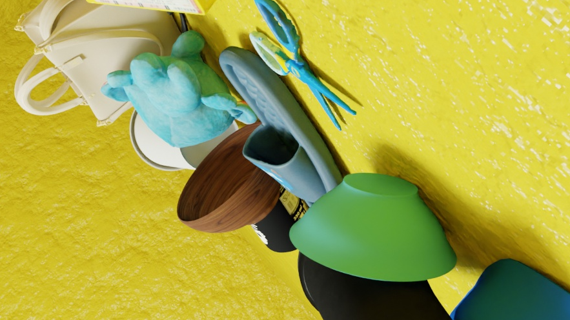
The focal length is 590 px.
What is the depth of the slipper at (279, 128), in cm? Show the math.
Edge pixels: (220, 52), (318, 199)
Physical span parallel to the image plane ≈ 16.7 cm
Span in pixels = √((318 − 220)² + (199 − 52)²) = 177 px
Depth = focal length × physical span / span in pixels = 590 × 16.7 / 177 = 55.7 cm
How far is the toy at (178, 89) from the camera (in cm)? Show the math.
Edge pixels: (141, 53), (203, 143)
Physical span parallel to the image plane ≈ 11.9 cm
Span in pixels = √((203 − 141)² + (143 − 53)²) = 109 px
Depth = focal length × physical span / span in pixels = 590 × 11.9 / 109 = 64.4 cm
